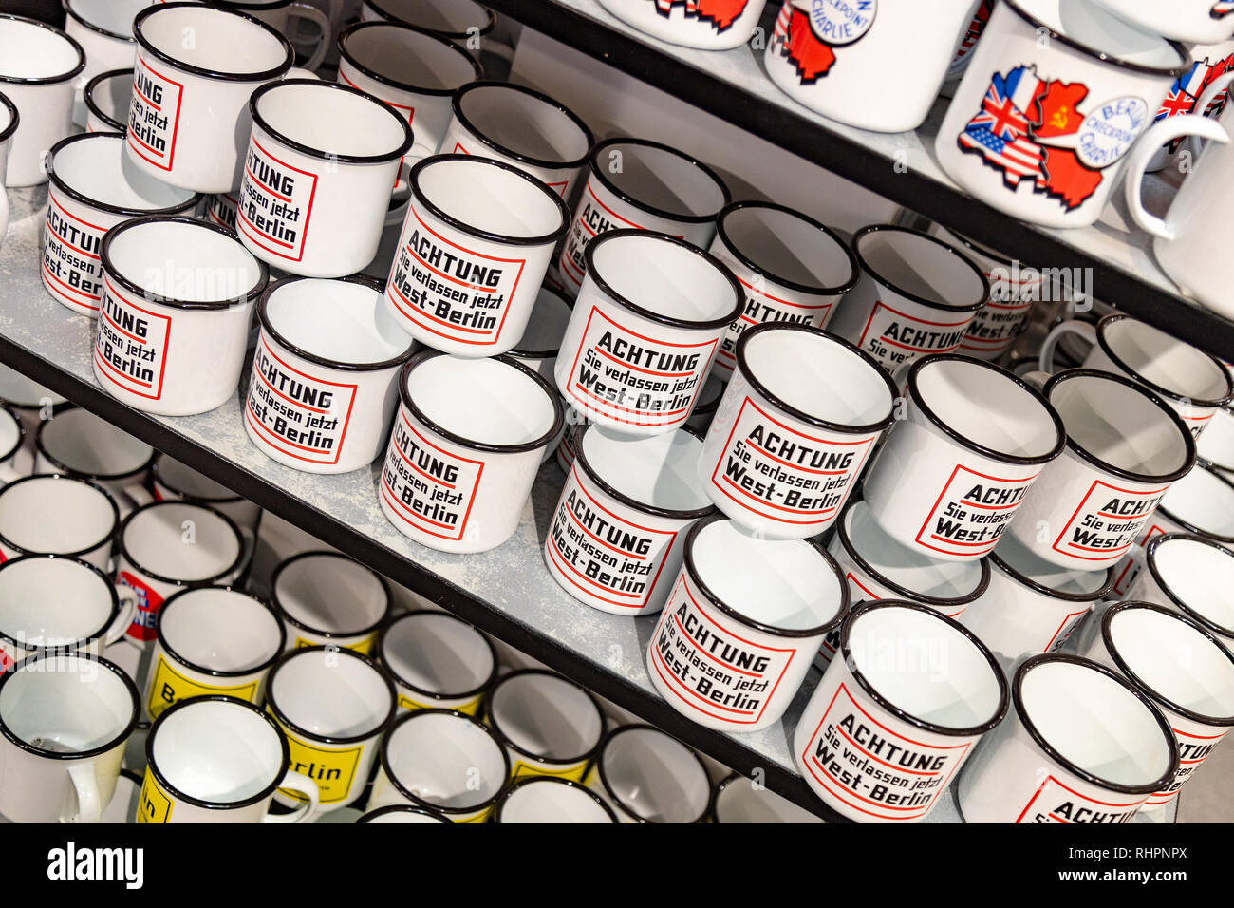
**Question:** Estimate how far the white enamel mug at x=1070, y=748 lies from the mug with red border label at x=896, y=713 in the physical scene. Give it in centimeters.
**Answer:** 12.8

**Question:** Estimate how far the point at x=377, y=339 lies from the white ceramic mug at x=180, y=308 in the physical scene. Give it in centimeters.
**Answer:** 11.7

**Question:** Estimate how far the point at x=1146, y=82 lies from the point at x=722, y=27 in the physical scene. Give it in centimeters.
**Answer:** 17.5

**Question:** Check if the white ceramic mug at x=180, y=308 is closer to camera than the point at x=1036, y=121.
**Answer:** no

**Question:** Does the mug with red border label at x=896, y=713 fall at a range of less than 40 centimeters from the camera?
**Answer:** no

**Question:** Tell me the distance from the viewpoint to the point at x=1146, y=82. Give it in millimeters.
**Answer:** 685

